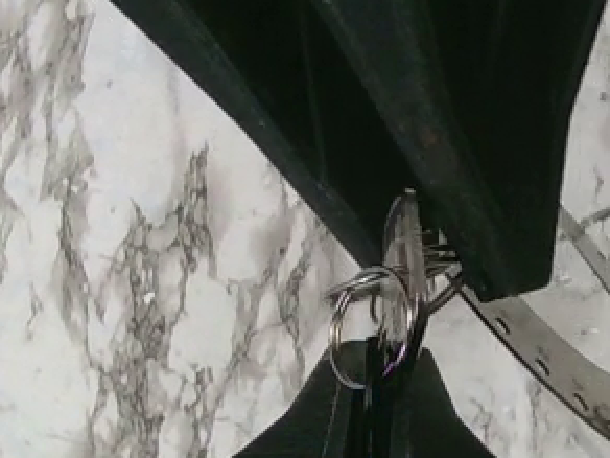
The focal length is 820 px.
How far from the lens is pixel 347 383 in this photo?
0.119m

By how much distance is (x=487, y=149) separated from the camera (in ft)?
0.377

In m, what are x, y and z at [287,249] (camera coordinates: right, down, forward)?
(-0.008, 0.011, 0.437)

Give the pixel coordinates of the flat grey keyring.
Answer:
[550, 352]

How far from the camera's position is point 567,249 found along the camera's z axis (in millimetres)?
365

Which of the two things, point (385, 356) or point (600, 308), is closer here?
point (385, 356)

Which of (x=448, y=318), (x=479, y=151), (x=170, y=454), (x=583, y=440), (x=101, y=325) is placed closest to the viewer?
(x=479, y=151)

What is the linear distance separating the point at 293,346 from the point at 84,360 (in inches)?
5.56

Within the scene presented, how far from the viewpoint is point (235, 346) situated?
44.8cm

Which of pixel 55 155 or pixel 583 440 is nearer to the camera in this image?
pixel 583 440

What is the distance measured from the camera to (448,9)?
10.5 centimetres

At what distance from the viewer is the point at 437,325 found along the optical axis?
392 millimetres

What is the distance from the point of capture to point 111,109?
0.506 m

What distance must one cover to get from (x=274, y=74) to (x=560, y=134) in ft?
0.150

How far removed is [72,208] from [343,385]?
0.422 metres

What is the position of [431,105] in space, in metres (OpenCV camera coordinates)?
(0.016, -0.016, 0.105)

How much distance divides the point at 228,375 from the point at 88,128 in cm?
17.6

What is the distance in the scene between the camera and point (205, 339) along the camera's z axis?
45.8cm
